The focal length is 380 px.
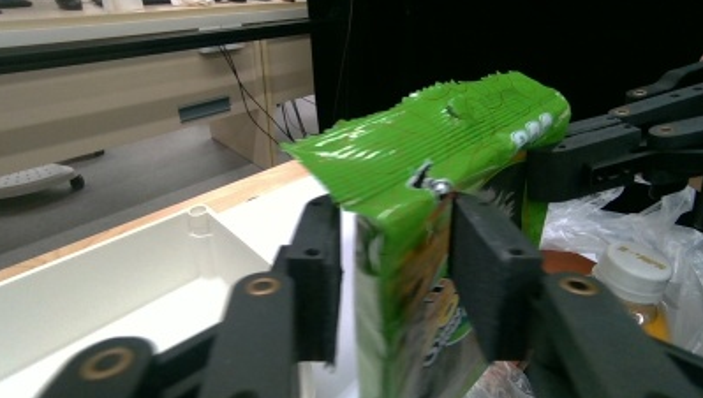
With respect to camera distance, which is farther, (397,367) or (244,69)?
(244,69)

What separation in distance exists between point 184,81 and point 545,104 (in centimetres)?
149.6

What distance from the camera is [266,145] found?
1.790 metres

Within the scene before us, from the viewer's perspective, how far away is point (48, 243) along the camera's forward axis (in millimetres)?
1390

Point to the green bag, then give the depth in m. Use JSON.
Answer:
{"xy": [439, 131], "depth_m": 0.124}

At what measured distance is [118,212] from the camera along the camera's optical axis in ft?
5.098

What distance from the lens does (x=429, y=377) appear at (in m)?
0.148

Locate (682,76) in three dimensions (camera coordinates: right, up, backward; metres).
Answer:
(0.155, 0.057, -0.176)

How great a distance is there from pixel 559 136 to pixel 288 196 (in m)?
0.425

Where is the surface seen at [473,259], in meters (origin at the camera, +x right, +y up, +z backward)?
(0.028, -0.014, -0.086)

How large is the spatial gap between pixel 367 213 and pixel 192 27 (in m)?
1.476

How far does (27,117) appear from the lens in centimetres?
115.5

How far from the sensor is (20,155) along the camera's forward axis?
1185mm

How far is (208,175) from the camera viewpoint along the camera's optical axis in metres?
1.821

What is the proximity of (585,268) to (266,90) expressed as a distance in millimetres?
1534

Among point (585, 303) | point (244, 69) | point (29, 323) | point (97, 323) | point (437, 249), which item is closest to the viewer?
point (585, 303)

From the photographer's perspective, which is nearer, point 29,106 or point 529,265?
point 529,265

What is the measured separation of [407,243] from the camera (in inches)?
4.40
